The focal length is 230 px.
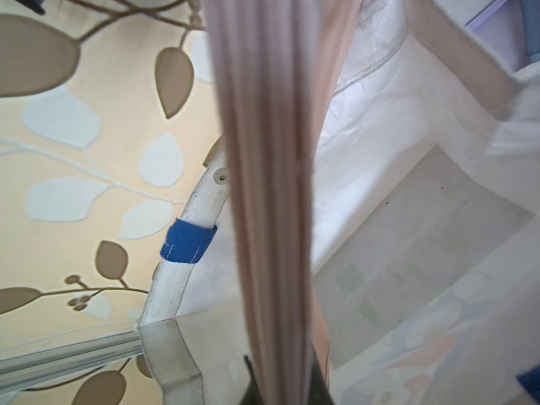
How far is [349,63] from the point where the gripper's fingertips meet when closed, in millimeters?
131

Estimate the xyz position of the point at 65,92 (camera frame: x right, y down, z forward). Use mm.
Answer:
(-219, -111, 264)

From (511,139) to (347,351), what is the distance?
0.990ft

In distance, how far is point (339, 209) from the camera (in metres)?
0.271

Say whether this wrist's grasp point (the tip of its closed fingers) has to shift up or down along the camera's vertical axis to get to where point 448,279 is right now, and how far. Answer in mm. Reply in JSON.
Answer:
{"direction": "down", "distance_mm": 32}

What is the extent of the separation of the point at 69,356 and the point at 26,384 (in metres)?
0.056

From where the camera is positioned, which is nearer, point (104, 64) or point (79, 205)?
point (104, 64)

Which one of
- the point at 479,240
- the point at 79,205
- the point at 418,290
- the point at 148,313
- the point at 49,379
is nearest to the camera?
the point at 148,313

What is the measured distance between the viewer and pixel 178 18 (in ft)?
0.928

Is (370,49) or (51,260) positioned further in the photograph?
(51,260)

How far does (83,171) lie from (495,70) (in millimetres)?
394

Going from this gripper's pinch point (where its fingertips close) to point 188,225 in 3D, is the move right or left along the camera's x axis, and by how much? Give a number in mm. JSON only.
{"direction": "left", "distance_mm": 76}

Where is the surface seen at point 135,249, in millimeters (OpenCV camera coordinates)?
(-227, 76, 408)

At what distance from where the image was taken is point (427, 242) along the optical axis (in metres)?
0.260

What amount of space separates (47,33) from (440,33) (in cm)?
33.2

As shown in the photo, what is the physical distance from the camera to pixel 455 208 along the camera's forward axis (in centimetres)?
24.6

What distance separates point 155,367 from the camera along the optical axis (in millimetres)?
182

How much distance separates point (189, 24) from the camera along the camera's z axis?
0.956 feet

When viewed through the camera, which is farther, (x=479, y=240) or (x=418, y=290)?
(x=418, y=290)

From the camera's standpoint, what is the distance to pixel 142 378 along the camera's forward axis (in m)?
0.474

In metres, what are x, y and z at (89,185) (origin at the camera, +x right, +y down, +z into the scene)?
(-0.237, -0.021, 0.322)

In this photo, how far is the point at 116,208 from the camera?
356 mm

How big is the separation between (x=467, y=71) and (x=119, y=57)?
0.329 meters

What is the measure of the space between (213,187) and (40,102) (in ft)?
0.726

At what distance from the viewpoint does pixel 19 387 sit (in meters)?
0.356

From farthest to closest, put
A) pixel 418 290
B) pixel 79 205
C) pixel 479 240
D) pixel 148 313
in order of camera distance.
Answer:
1. pixel 79 205
2. pixel 418 290
3. pixel 479 240
4. pixel 148 313

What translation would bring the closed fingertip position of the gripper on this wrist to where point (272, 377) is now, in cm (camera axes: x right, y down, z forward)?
(-0.7, -0.4, -3.1)
